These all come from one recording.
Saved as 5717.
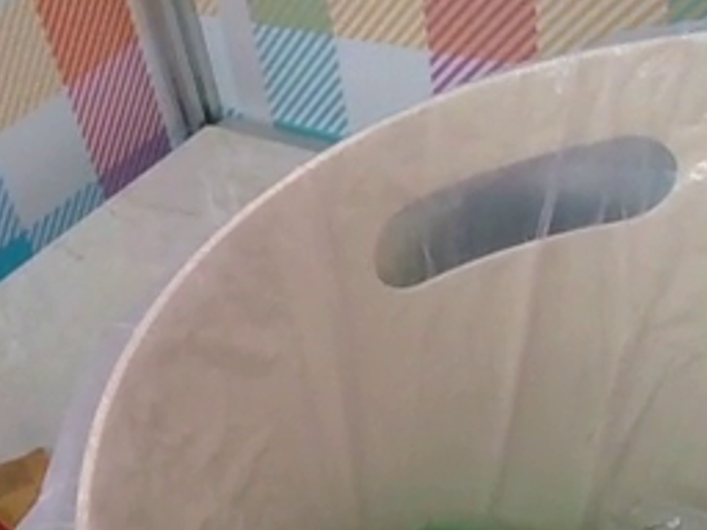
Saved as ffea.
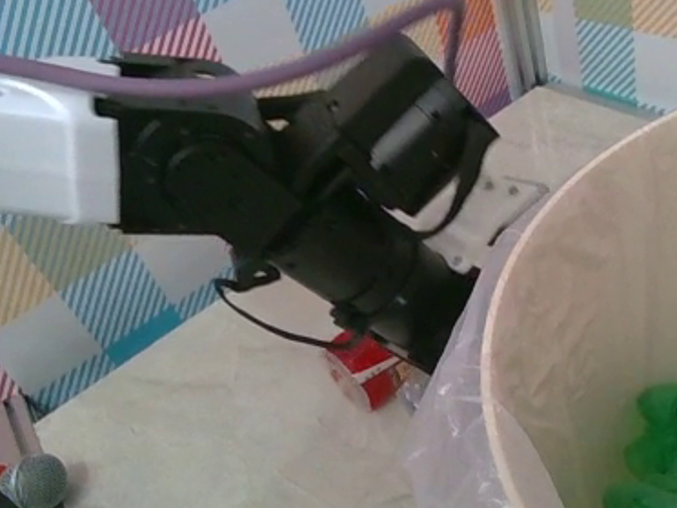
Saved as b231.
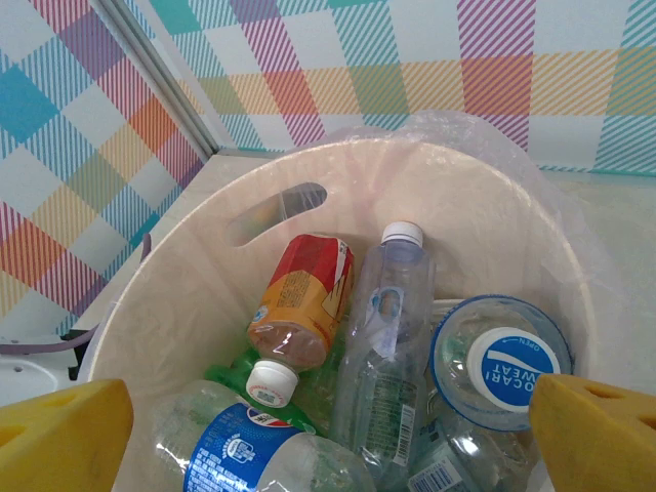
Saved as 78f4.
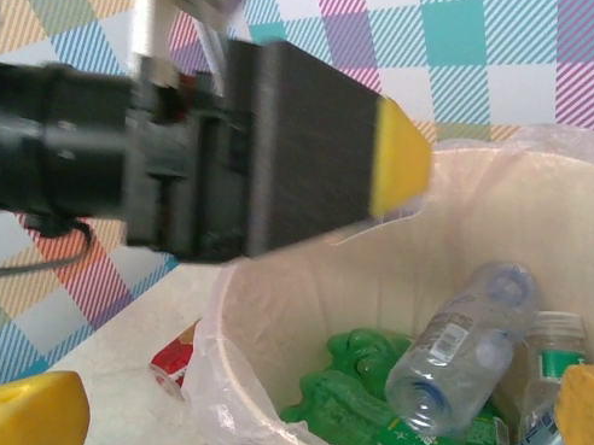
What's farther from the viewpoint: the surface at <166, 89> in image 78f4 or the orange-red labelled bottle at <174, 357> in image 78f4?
The orange-red labelled bottle at <174, 357> in image 78f4.
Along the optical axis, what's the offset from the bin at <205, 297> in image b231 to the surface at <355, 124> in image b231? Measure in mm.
Approx. 407 millimetres.
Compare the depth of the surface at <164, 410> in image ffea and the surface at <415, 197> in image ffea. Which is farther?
The surface at <164, 410> in image ffea.
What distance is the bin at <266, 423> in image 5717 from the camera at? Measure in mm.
Approx. 294 millimetres.
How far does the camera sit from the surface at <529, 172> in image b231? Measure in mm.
Approx. 213 millimetres.
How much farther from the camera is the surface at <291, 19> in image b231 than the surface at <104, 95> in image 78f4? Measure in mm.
440 millimetres.
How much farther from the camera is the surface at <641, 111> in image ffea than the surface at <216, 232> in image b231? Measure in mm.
502 millimetres.
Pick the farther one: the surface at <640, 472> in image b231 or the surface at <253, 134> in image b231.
The surface at <253, 134> in image b231.
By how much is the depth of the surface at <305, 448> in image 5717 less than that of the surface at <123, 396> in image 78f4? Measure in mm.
345 millimetres.
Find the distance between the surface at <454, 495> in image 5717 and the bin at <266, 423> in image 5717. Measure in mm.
Approx. 98 millimetres.
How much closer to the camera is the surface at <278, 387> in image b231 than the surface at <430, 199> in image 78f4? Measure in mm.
133 millimetres.
